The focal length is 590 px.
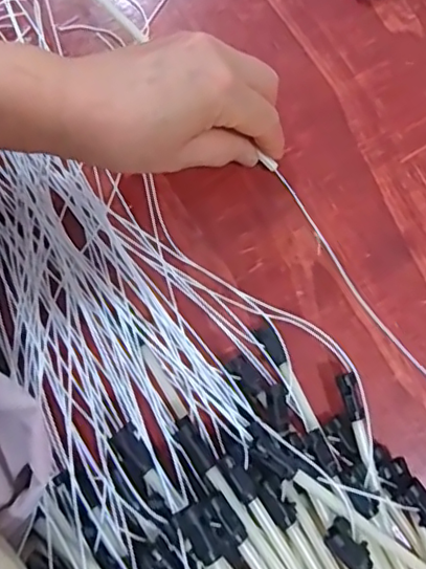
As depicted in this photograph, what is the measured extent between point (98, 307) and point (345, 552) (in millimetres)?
175

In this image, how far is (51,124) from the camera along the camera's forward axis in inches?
10.48

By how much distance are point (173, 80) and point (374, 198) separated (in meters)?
0.15

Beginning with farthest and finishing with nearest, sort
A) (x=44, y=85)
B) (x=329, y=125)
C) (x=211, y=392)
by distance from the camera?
(x=329, y=125)
(x=211, y=392)
(x=44, y=85)

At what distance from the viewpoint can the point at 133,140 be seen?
28.0cm

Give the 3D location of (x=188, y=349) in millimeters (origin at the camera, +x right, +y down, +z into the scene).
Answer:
(-13, 34, 335)

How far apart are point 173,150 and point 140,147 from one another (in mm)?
17

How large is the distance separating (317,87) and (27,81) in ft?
0.62

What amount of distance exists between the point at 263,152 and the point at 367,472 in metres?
0.18

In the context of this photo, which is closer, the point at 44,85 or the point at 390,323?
the point at 44,85

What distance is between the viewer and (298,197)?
357 mm

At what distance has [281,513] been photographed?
0.985ft

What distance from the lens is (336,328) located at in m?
0.34

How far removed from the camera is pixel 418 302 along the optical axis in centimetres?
34.5

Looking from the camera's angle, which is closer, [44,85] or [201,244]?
[44,85]

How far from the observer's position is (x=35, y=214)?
0.35 meters

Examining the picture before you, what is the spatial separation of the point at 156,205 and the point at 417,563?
0.23 m

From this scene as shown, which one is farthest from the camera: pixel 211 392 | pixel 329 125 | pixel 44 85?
pixel 329 125

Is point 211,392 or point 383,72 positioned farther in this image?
point 383,72

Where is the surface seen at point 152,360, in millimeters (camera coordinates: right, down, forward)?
(-33, 41, 343)

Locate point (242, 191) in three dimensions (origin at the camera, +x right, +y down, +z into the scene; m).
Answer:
(0.018, -0.057, 0.357)

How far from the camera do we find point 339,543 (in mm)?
290

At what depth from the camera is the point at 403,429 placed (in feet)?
1.10
